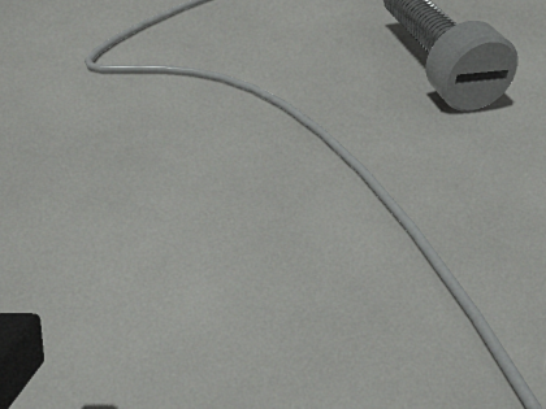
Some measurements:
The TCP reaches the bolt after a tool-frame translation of 2.1 inches to the right, 1.6 inches up and 4.8 inches forward.
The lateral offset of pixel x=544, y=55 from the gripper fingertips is 4.2 inches to the right.
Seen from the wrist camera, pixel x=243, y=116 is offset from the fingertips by 0.8 inches to the left.
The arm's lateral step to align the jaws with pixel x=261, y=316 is 0.4 inches to the left.
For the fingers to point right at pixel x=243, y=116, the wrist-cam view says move up.
